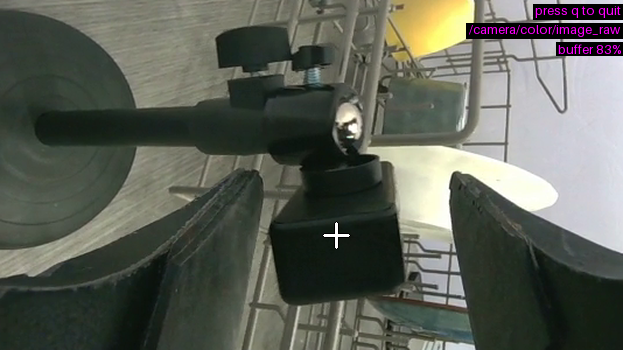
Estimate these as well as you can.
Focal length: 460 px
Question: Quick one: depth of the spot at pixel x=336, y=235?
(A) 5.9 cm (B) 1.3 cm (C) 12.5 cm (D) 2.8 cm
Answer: (C)

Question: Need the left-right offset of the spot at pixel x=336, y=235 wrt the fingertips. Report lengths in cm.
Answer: left: 0.4 cm

